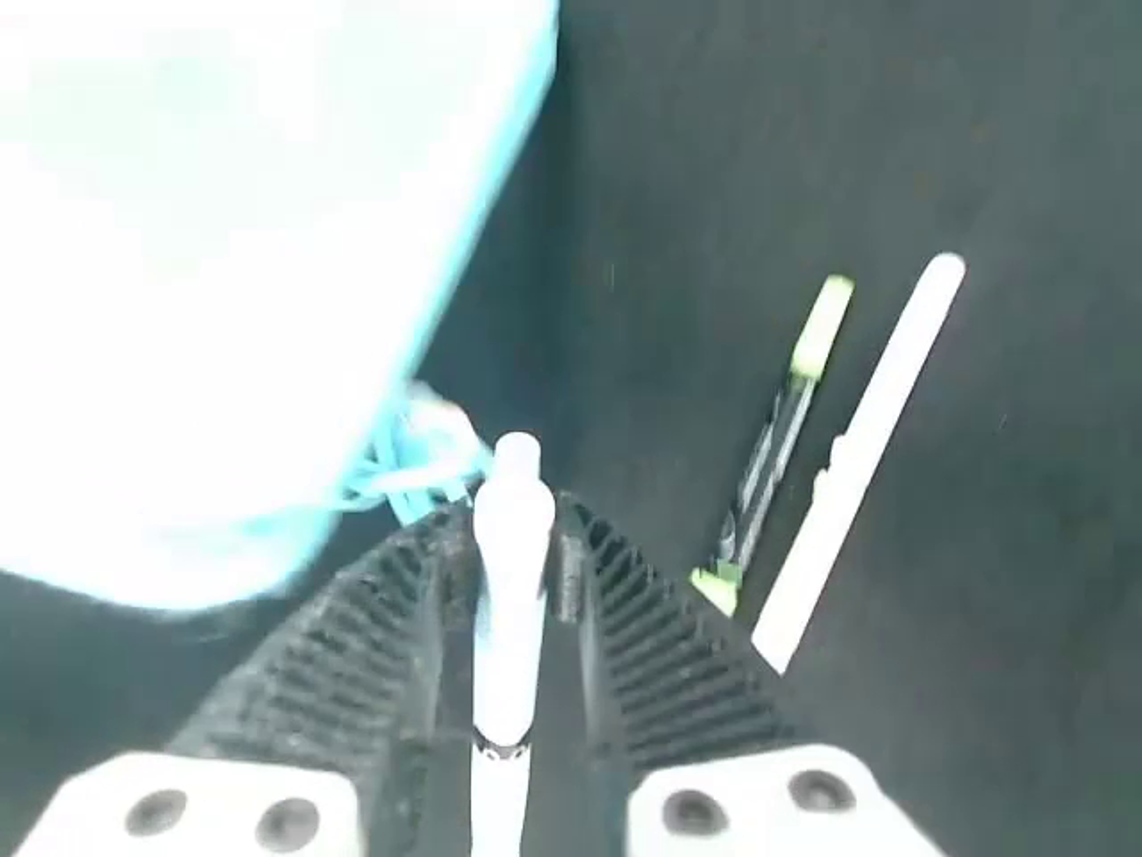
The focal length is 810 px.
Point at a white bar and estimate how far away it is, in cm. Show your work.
Position in the image: (839, 490)
Opposite edges: (834, 448), (874, 467)
Size in pixels = √((874 − 834)² + (467 − 448)²) = 44 px
Actual size ≈ 1.5 cm
Depth = focal length × actual size / size in pixels = 810 × 1.5 / 44 = 27.6 cm
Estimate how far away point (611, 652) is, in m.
0.101
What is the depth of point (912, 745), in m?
0.281
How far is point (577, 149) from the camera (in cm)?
25.9
